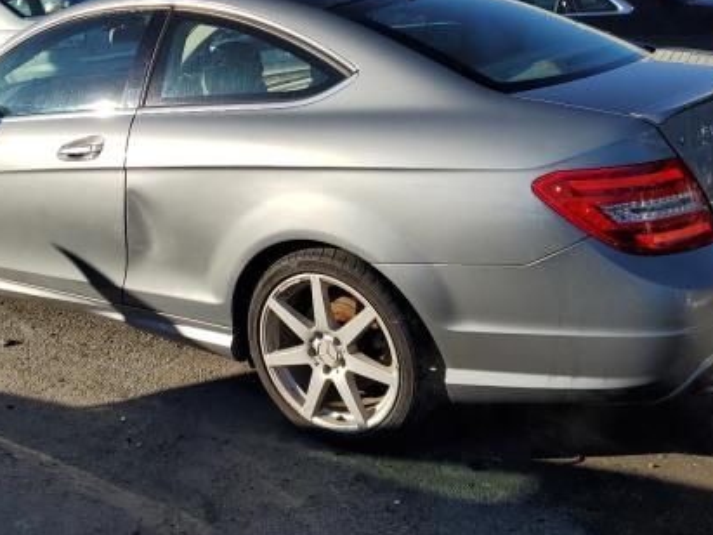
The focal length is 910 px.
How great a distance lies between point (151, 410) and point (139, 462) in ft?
1.27

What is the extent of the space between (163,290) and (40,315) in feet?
4.61

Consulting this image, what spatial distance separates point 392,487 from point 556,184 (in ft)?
3.59

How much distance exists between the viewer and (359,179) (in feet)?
9.04

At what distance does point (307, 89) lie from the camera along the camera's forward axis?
3.01 m

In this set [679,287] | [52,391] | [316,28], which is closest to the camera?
[679,287]

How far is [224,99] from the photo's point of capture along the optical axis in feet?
10.5

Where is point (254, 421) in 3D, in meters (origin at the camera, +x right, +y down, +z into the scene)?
(-0.38, 0.57, 3.38)

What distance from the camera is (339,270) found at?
2869mm

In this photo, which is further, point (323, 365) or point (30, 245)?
point (30, 245)

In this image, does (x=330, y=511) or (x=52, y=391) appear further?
(x=52, y=391)

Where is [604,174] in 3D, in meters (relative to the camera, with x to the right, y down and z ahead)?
(0.66, -0.25, 2.48)

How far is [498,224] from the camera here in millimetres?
2551

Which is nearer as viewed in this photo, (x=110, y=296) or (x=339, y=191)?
(x=339, y=191)

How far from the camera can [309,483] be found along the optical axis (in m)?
2.96

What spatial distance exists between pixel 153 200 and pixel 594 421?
1758mm

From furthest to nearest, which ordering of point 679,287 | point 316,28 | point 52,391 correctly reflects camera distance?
point 52,391, point 316,28, point 679,287

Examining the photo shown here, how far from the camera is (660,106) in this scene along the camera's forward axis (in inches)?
105

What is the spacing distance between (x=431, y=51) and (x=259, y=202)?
2.45ft

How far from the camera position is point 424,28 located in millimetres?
3138

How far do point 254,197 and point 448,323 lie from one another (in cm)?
77

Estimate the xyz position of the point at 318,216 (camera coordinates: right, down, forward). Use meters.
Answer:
(-0.12, -0.16, 2.82)

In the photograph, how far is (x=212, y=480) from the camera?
299 centimetres
